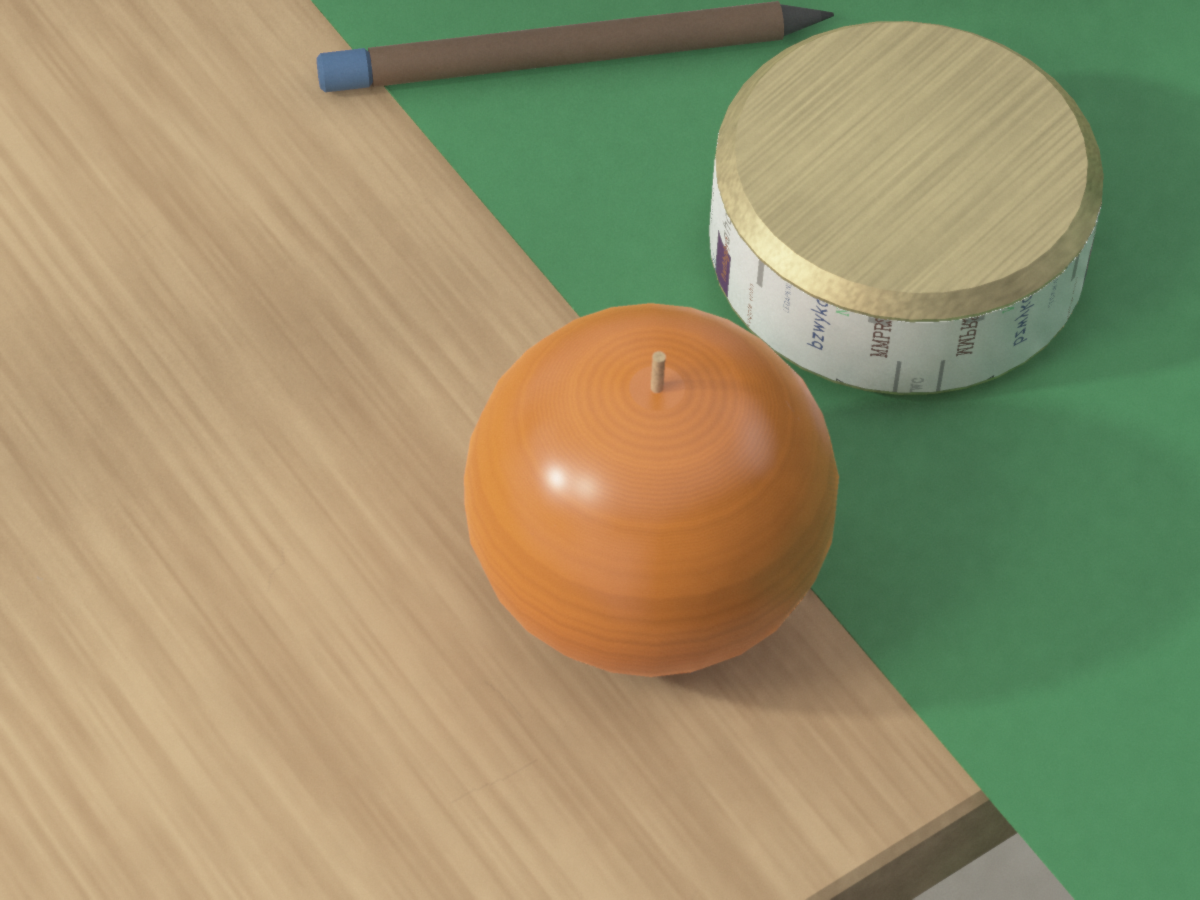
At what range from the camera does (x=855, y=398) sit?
77.5cm

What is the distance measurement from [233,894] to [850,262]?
0.187 m

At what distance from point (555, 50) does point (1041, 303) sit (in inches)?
5.38

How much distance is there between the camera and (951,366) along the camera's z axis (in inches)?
30.06

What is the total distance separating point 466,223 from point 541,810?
0.503ft

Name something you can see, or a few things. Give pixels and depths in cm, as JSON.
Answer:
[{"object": "can", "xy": [904, 207], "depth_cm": 76.1}]

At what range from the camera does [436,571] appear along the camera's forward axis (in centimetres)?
74.7

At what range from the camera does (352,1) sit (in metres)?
0.839

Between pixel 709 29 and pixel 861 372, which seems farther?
pixel 709 29

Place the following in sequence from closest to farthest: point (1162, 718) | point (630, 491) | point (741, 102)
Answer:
point (630, 491) < point (1162, 718) < point (741, 102)

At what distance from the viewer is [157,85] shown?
0.823 m

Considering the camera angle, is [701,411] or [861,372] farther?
[861,372]

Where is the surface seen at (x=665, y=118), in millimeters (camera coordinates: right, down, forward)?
(15, -77, 820)

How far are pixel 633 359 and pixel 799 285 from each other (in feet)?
0.236

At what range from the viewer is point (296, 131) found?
2.678 feet

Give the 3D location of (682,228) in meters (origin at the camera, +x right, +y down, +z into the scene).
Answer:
(0.019, -0.050, 0.801)

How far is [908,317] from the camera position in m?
0.748

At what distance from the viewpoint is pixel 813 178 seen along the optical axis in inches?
30.12
